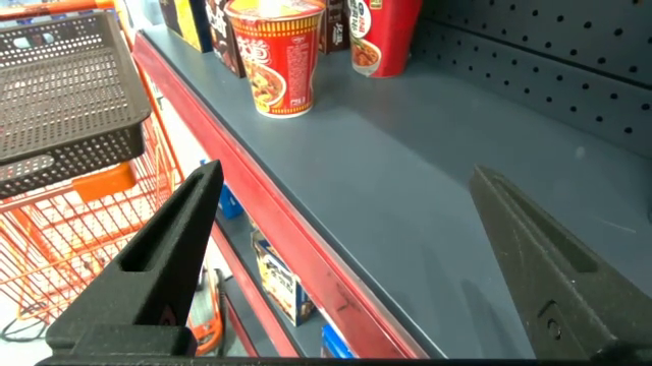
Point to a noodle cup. 277,56
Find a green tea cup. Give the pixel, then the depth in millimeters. The camera can't see the green tea cup from here.
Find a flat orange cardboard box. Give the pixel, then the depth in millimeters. I don't see the flat orange cardboard box anywhere in the frame.
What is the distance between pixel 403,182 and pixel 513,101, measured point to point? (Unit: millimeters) 209 mm
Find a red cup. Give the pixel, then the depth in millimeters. 382,37, 412 mm
